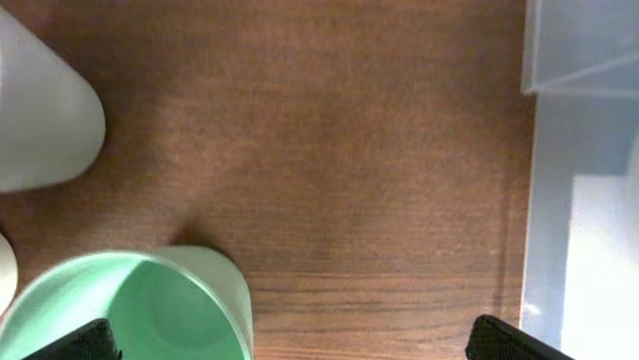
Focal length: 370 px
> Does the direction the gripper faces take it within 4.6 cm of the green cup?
no
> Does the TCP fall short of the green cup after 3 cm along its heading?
yes
